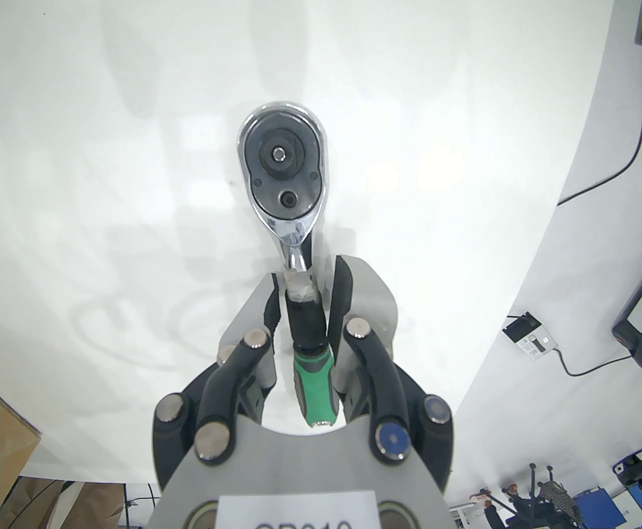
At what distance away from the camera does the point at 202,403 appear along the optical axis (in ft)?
0.214

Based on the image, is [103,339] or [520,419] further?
[520,419]

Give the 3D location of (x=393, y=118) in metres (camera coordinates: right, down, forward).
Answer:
(0.032, -0.058, 0.094)

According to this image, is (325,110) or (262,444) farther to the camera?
(325,110)

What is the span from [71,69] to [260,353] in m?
0.120

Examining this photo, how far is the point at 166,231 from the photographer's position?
0.113 metres

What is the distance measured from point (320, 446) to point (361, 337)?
0.029 metres

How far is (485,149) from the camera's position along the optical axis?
0.336 ft

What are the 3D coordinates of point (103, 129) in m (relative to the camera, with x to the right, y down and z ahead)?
(-0.081, -0.052, 0.088)

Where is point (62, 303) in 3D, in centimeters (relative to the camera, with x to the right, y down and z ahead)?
(-14.0, 2.2, 13.0)

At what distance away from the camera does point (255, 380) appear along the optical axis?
0.072 m

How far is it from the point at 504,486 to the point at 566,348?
1.828 meters

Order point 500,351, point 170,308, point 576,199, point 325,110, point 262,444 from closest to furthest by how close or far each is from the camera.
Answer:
point 262,444 < point 325,110 < point 170,308 < point 576,199 < point 500,351

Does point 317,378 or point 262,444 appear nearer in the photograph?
point 262,444

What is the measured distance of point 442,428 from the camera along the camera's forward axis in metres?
0.062

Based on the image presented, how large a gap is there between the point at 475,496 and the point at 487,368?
178.7 centimetres

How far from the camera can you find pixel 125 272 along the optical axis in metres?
0.123

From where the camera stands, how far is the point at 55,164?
9.3cm

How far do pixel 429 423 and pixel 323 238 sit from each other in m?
0.083

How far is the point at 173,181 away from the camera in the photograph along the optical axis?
0.331 feet

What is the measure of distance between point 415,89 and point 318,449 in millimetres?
124

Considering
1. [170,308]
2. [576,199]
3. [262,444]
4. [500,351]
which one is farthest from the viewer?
[500,351]

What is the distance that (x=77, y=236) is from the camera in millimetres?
110
